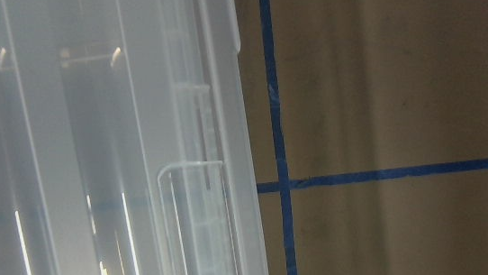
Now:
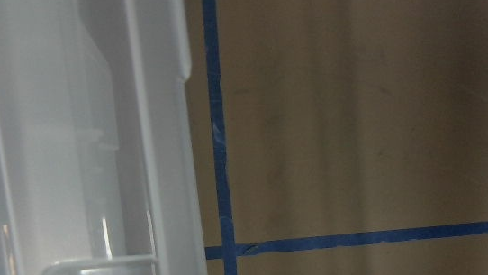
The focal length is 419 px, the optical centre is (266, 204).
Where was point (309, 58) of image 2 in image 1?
[344, 29]
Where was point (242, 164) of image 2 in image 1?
[293, 117]
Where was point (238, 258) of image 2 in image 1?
[291, 191]
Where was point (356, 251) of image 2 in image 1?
[385, 184]
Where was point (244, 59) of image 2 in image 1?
[292, 33]
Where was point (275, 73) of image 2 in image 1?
[317, 43]
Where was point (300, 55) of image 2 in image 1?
[336, 27]
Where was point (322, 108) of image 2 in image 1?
[356, 69]
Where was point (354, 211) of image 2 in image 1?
[383, 151]
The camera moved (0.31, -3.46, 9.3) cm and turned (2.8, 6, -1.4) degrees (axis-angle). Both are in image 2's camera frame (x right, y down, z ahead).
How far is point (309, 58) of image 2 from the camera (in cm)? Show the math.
Match in image 1: (344, 29)
Lens distortion: small
Without the rotation = (344, 29) rotated by (-2.8, -6, 1.4) degrees = (302, 56)
Disparity in x = 302 - 309 = -7 px, too small to triangulate
Depth by eye ≈ 31.6 cm
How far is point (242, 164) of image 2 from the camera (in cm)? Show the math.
Match in image 1: (293, 117)
Lens distortion: small
Without the rotation = (293, 117) rotated by (-2.8, -6, 1.4) degrees = (251, 138)
Disparity in y = 138 - 164 = -26 px
Pixels from centre = 138 - 204 = -66 px
Depth = (focal length * move down - pixels from centre * move ahead) / disparity = (419 * (-3.46) - (-66) * 9.3) / (-26) = (-1449.74 - (-613.8)) / (-26) = -835.94 / (-26) = 32.2 cm
